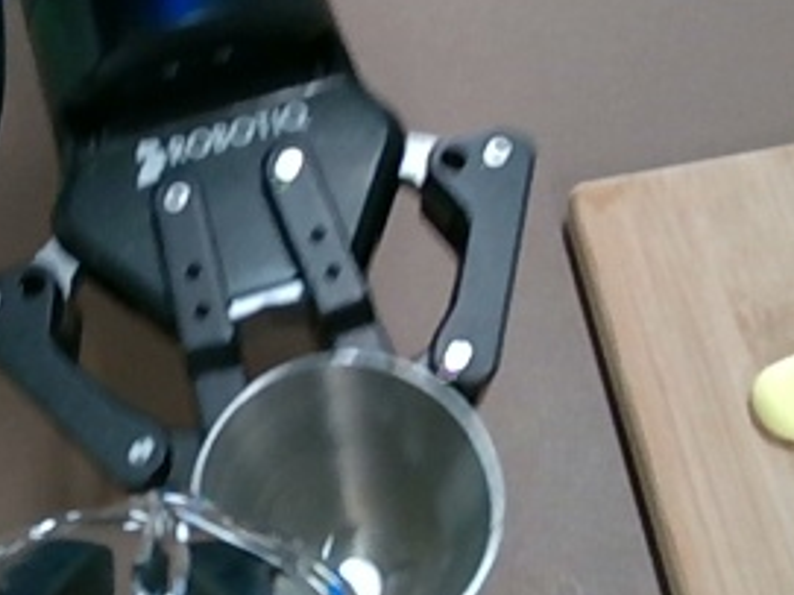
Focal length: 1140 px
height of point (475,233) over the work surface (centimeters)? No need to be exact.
approx. 14 centimeters
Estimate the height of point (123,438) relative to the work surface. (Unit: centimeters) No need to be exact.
approx. 14 centimeters
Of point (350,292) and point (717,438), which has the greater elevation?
point (350,292)
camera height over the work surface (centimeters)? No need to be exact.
approx. 33 centimeters
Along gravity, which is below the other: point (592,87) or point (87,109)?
point (592,87)
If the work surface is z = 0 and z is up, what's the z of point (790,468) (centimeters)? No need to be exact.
approx. 2 centimeters
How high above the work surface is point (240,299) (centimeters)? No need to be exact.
approx. 15 centimeters
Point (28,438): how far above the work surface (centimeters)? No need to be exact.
approx. 0 centimeters
